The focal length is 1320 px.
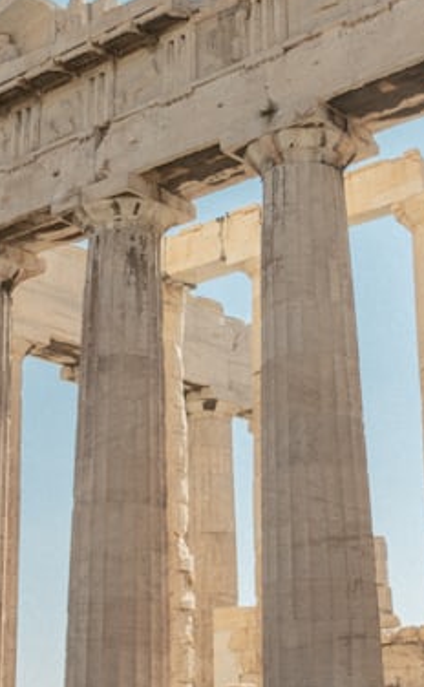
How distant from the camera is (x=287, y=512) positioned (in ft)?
61.3

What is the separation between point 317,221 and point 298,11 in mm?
3546

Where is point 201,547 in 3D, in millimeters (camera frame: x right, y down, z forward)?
(-264, 5017, 33328)

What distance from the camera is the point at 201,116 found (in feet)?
71.0

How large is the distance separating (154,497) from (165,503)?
0.87 feet

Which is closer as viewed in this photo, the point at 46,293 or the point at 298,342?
the point at 298,342

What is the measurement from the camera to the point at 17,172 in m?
24.6

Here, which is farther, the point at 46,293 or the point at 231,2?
the point at 46,293

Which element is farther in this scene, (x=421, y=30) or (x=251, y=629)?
(x=251, y=629)

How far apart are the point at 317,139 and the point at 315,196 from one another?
0.90m

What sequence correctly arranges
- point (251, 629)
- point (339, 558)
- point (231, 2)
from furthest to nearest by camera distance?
point (251, 629), point (231, 2), point (339, 558)

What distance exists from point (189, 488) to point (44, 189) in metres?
11.8

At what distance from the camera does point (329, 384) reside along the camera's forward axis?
19.2 m

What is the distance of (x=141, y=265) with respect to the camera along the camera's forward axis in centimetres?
2248

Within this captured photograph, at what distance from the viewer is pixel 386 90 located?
19.9 metres

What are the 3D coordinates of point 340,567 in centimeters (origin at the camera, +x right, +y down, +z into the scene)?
(174, 302, 1838)

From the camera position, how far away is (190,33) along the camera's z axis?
2237 centimetres

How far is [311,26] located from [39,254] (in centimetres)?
977

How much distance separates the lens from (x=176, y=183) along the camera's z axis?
23.0m

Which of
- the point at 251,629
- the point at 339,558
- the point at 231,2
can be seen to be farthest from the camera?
the point at 251,629

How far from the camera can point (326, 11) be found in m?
20.4

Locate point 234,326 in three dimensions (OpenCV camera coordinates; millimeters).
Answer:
(618, -486, 36281)

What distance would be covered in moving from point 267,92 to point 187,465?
13.1 metres
